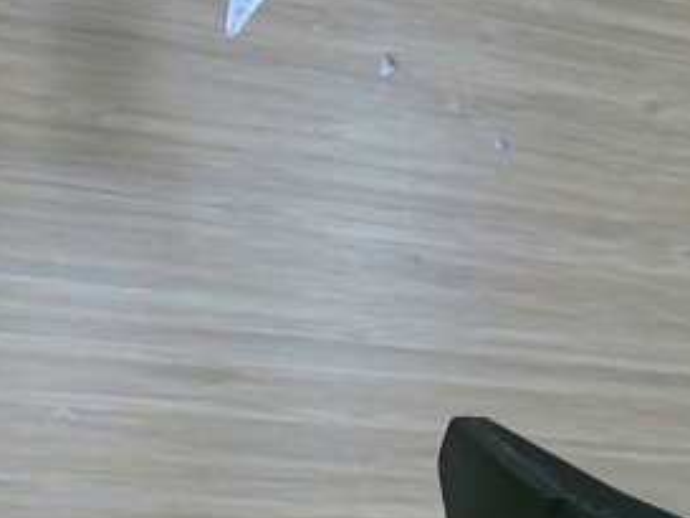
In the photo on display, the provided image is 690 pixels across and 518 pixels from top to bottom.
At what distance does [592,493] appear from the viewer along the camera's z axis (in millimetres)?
113

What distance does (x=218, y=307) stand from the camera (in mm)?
296

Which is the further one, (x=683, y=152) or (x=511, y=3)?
(x=683, y=152)

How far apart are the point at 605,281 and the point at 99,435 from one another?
172 millimetres

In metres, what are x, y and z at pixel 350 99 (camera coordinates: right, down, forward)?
(0.001, -0.046, 0.293)

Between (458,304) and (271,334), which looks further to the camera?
(458,304)

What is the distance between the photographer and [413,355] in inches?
12.75

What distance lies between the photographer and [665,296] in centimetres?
35.2

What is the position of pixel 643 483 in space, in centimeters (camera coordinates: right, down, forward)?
(10.6, 8.2, 37.4)

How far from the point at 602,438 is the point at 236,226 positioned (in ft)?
0.517

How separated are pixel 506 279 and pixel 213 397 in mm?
101

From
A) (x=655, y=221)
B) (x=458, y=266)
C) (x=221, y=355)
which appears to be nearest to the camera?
(x=221, y=355)

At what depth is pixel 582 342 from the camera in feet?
1.134

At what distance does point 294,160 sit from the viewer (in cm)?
29.2

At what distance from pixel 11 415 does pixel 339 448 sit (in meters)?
0.107

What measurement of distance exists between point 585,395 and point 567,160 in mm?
83

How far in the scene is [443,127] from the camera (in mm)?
306

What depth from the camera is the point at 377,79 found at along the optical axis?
0.964 ft

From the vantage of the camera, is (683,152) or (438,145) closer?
(438,145)

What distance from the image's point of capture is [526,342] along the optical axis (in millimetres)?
338

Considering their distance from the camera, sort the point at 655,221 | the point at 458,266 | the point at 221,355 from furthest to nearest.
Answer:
the point at 655,221 > the point at 458,266 > the point at 221,355

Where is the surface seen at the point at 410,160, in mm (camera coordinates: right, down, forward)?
(19, -29, 305)

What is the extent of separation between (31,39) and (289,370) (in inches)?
4.95
